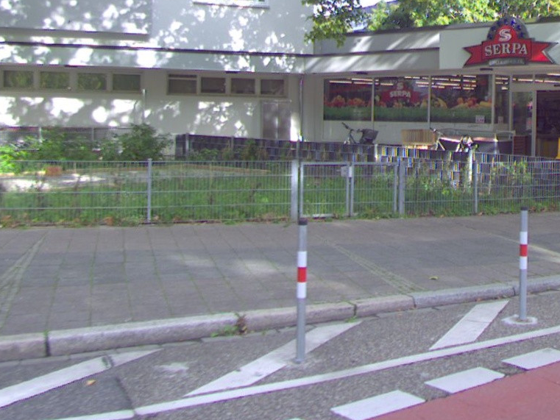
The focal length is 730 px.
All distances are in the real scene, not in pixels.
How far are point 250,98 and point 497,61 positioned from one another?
9601 millimetres

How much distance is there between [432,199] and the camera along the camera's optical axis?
1178cm

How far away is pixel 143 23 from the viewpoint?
2379cm

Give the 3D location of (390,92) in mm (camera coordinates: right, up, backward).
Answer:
(3574, 3661, -23277)

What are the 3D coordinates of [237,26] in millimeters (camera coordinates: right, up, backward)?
(-1419, 5942, -24587)

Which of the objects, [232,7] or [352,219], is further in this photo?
[232,7]

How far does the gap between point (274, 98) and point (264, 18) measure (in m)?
2.80

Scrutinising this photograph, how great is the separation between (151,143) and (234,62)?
152 inches

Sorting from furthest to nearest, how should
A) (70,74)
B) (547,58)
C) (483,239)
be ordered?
(70,74), (547,58), (483,239)

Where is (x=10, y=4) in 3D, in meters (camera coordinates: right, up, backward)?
(-8.09, 6.05, -23.14)

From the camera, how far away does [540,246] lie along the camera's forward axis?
894cm

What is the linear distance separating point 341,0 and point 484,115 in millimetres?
5708

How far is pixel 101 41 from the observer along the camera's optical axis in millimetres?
24040

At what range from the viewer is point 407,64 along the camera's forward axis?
2026 centimetres

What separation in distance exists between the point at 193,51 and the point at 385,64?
5990mm

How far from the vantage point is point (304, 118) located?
2526 cm

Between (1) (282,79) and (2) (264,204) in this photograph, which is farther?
(1) (282,79)

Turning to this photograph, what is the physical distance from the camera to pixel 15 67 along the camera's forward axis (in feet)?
78.7

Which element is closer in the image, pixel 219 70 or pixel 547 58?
pixel 547 58

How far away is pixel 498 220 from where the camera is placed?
1104 centimetres

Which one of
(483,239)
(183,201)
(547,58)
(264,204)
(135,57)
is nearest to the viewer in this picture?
(483,239)

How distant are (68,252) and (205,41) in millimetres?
17158

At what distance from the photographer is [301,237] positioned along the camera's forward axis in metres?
9.45
